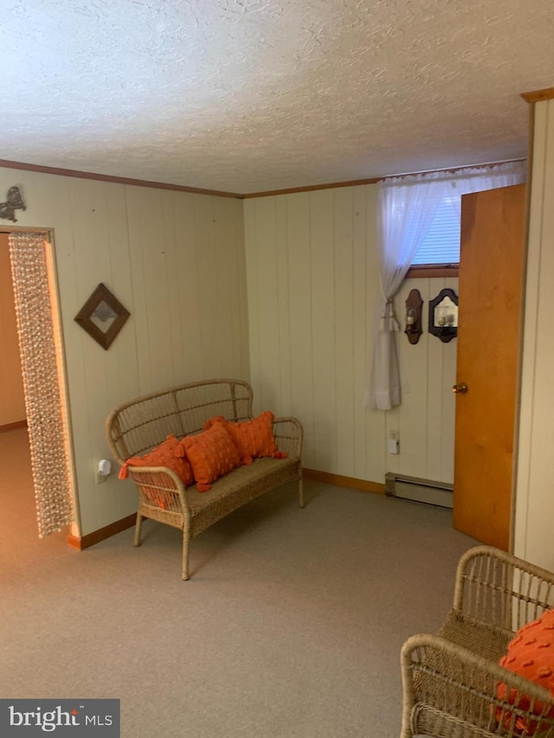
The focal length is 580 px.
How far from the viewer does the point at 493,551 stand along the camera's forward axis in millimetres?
2109

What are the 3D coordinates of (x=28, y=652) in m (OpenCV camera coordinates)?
(-1.15, 1.32, 2.67)

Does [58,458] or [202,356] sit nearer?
[58,458]

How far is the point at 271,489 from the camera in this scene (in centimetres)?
382

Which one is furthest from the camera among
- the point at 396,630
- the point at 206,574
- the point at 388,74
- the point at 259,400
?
the point at 259,400

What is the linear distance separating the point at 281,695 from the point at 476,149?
2.90 metres

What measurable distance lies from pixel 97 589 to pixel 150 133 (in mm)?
2400

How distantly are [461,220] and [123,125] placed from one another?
2.08 metres

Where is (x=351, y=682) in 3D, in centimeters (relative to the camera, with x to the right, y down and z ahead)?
(32, 133, 244)

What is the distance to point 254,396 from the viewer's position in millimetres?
5027

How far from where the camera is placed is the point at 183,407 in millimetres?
4250

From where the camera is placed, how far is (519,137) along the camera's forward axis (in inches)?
115

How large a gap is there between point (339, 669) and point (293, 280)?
2909 mm

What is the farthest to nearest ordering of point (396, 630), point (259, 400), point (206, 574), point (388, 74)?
point (259, 400) > point (206, 574) > point (396, 630) > point (388, 74)

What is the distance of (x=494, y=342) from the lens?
3369 mm

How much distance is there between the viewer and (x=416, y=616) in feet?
9.41

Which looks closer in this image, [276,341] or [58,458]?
[58,458]

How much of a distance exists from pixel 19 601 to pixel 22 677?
66 cm

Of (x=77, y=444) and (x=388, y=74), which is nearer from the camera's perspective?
(x=388, y=74)

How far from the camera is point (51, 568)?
3424 millimetres

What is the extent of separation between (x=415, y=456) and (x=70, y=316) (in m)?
2.60

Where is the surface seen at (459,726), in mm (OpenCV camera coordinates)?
(531, 1041, 1675)

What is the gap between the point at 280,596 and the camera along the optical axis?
10.1ft
